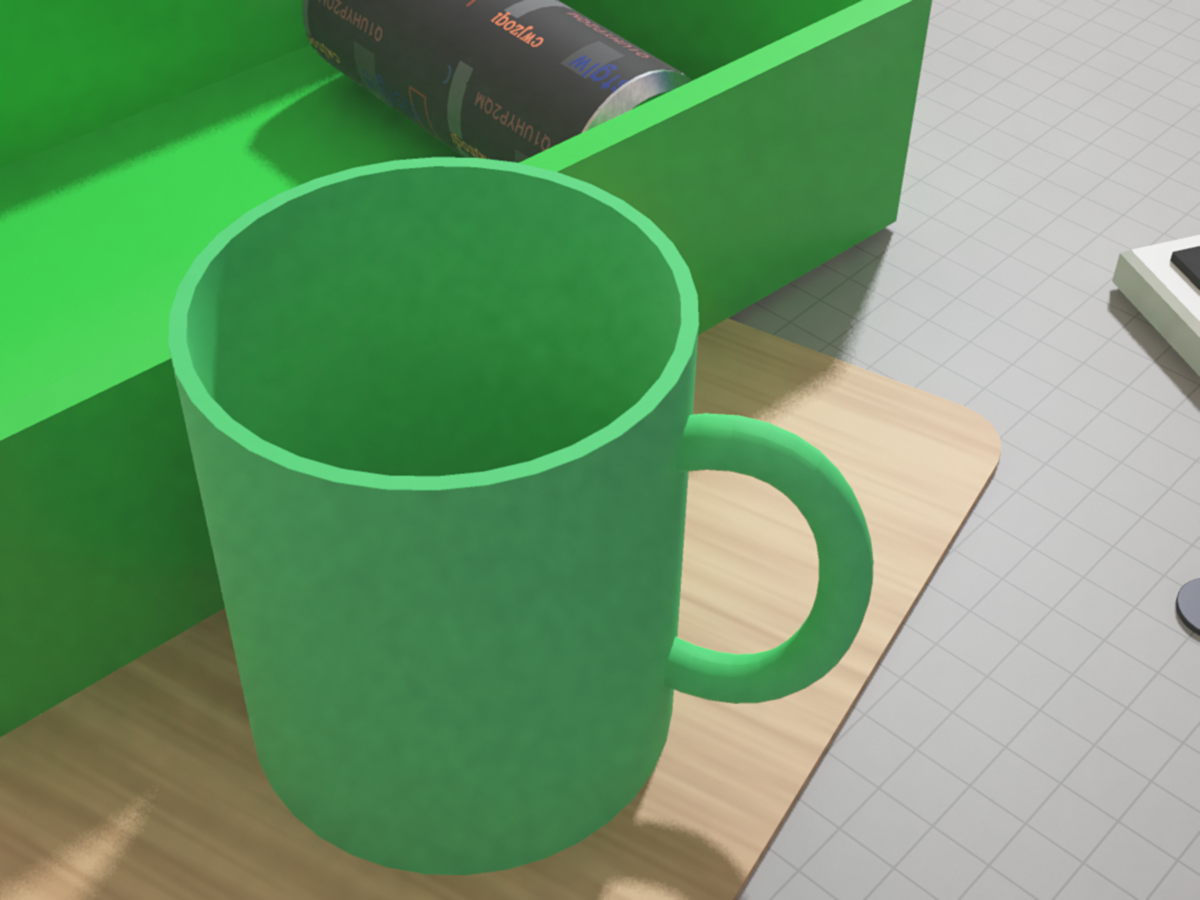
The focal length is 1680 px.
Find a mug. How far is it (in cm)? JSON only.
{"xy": [479, 593], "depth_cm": 27.7}
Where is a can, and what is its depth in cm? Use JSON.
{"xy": [488, 68], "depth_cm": 46.5}
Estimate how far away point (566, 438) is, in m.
0.36
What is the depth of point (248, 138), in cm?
51.9
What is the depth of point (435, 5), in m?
0.48
